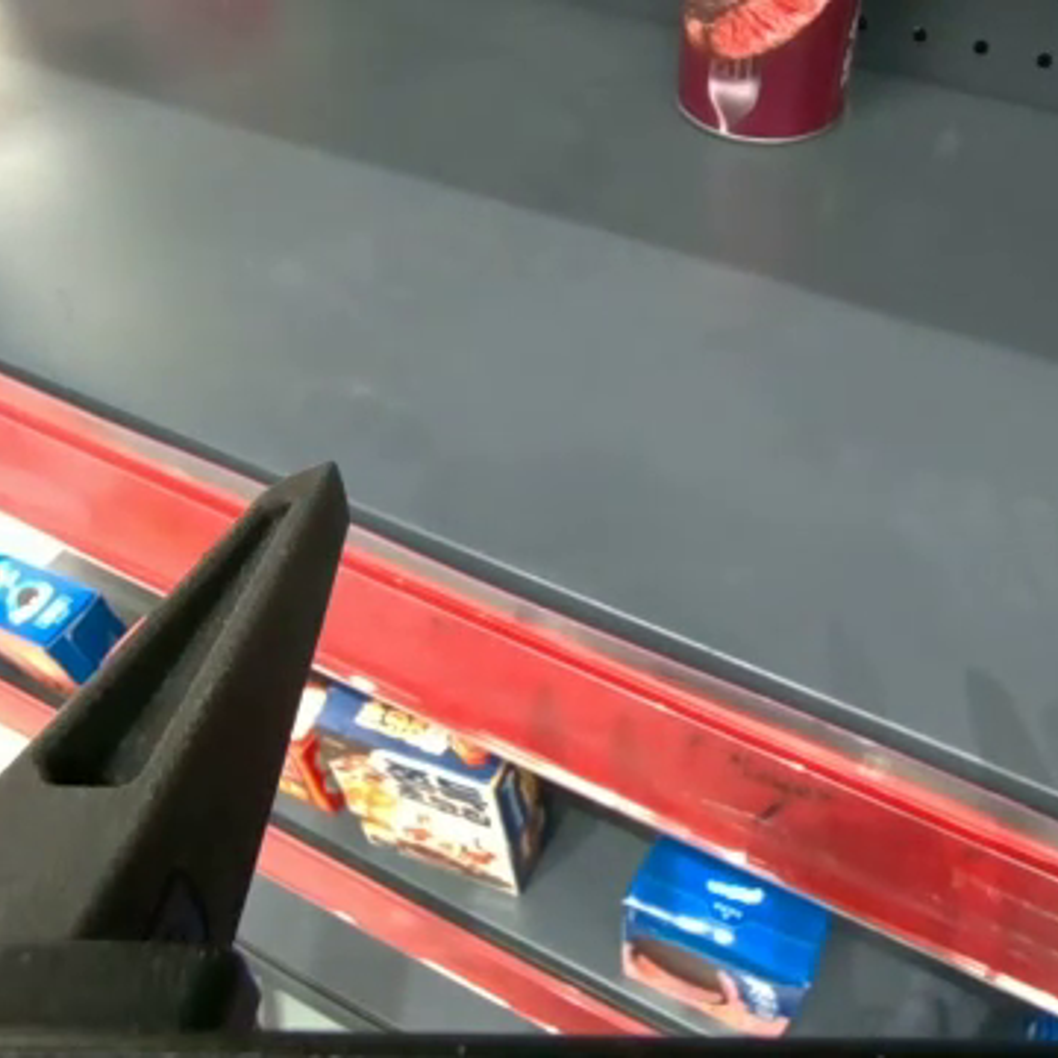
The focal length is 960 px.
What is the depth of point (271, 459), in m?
0.274
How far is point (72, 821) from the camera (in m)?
0.072
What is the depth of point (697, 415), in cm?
29.5
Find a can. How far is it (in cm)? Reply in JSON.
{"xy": [762, 45], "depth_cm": 34.6}
